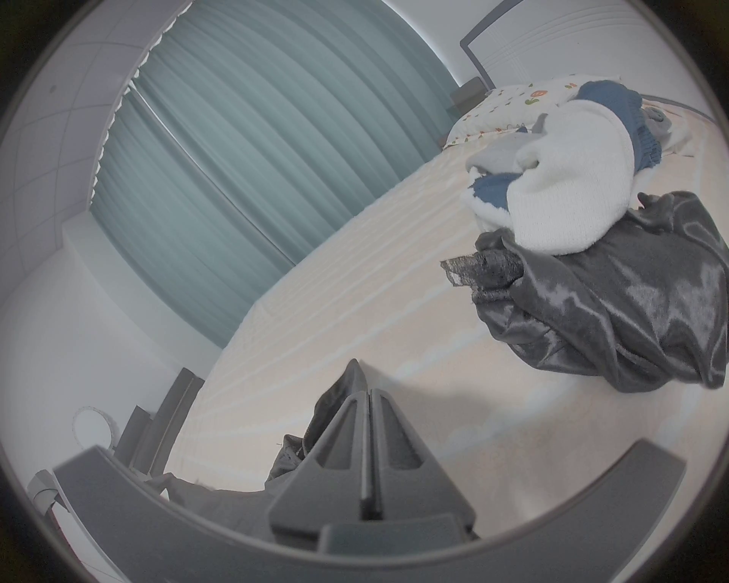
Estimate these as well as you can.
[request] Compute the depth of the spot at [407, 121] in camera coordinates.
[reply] 100.4 centimeters
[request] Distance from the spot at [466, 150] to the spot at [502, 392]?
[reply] 73.7 centimeters
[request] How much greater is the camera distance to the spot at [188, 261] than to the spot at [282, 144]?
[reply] 40.2 centimeters
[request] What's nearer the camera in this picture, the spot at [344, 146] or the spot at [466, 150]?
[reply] the spot at [466, 150]
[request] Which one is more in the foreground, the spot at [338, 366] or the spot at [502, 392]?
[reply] the spot at [502, 392]
